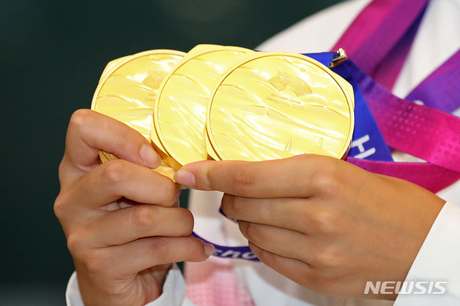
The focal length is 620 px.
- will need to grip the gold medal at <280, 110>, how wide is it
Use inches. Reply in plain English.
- The real width of the gold medal at <280, 110> is roughly 2.9 in.
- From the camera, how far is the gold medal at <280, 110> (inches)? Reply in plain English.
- The depth of the gold medal at <280, 110> is 12.3 in.
